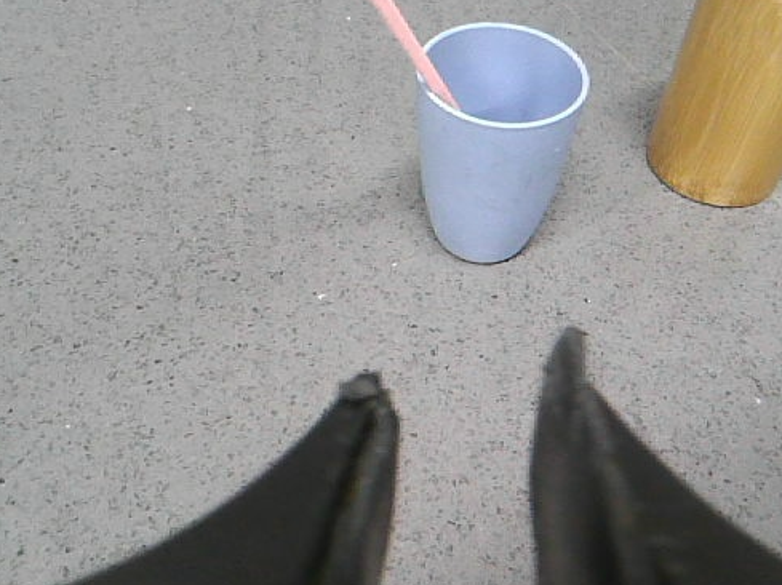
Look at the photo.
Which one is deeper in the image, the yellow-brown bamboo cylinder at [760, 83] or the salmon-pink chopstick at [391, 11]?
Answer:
The yellow-brown bamboo cylinder is more distant.
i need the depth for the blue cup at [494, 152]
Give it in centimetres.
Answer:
34.2 centimetres.
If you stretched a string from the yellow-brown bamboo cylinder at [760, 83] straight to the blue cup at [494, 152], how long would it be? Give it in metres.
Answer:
About 0.153 metres.
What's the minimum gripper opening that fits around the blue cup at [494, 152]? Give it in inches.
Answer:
2.7 inches, roughly.
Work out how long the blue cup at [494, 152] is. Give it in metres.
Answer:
0.119 metres end to end.
